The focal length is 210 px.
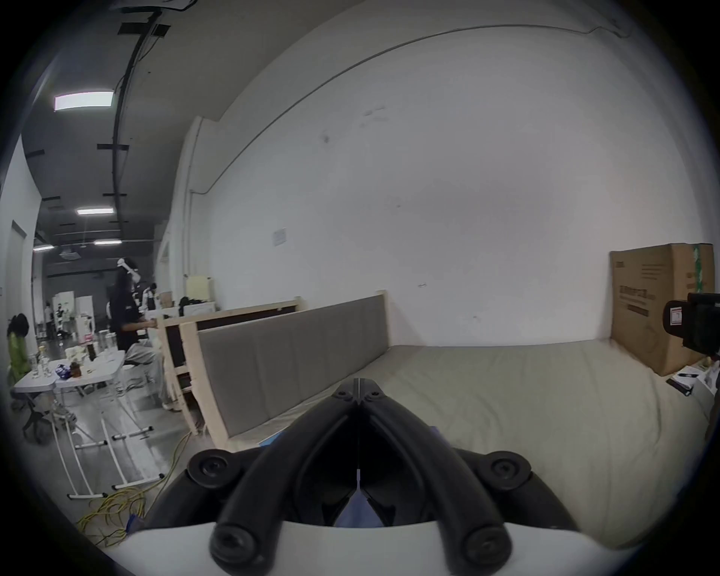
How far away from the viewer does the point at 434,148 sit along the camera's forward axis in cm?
117.5

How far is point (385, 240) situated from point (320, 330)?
83.3 cm

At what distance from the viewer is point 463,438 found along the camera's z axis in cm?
43.3

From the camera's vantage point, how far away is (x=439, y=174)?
1185 mm

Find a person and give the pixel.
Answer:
(126,315)

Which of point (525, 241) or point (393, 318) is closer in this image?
point (525, 241)

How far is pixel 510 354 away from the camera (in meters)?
0.89

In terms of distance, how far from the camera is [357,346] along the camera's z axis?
3.564 ft

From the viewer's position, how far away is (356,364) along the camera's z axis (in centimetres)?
106.4

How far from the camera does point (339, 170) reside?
5.205 ft

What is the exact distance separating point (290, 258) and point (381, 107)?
1.60 meters

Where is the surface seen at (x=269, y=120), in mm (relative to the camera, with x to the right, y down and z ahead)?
(-1168, -2178, 2012)

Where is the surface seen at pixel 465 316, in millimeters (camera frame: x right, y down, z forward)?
(638, 165, 1183)

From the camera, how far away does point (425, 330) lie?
4.366 ft

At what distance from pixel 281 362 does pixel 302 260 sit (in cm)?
131.4

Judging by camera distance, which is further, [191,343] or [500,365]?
[500,365]

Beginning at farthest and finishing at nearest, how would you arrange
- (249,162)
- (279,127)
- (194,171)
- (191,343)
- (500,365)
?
(194,171) > (249,162) > (279,127) > (500,365) > (191,343)

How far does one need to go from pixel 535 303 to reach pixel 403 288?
0.84m
